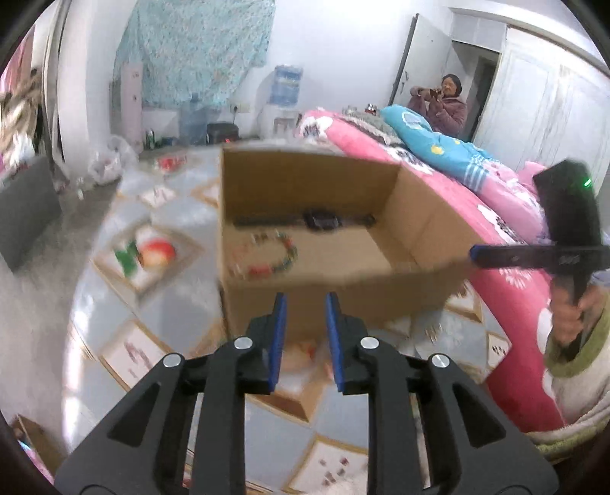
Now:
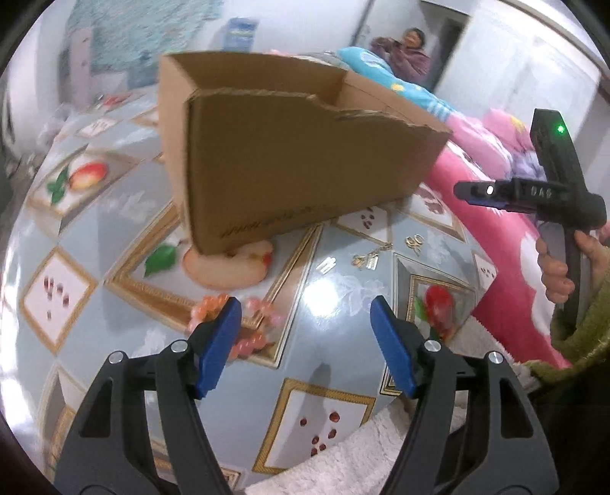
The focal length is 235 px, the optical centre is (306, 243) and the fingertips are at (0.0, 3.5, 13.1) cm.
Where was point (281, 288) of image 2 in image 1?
[321, 374]
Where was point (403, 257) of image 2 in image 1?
[419, 347]
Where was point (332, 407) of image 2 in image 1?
[343, 455]
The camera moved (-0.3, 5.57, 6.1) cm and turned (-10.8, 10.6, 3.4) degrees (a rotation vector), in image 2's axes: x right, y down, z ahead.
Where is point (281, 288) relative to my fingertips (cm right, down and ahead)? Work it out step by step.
Same point in image 1: (321, 374)
Lens distortion: too large to triangulate
Depth ≈ 16.4 cm
Right of the camera = (x − centre x) × depth ÷ focal length = (281 − 306) × 16.4 ÷ 235 = -1.7 cm
Down from the camera = (y − centre y) × depth ÷ focal length = (288 − 243) × 16.4 ÷ 235 = 3.1 cm
Offset = (right, down, depth) − fingertips = (-1.7, 3.1, 16.4) − (0.0, 3.5, 13.1) = (-1.7, -0.4, 3.3) cm
If I closed now, would that point be between the fingertips? no
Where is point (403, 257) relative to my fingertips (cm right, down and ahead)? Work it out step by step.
Same point in image 1: (419, 347)
Lens distortion: too large to triangulate
Depth ≈ 22.3 cm
Right of the camera ≈ 9.7 cm
Down from the camera ≈ 1.5 cm
Offset = (right, down, depth) − fingertips = (9.7, 1.5, 22.3) − (0.0, 3.5, 13.1) = (9.7, -2.0, 9.2) cm
If I closed now, would that point be between the fingertips? no
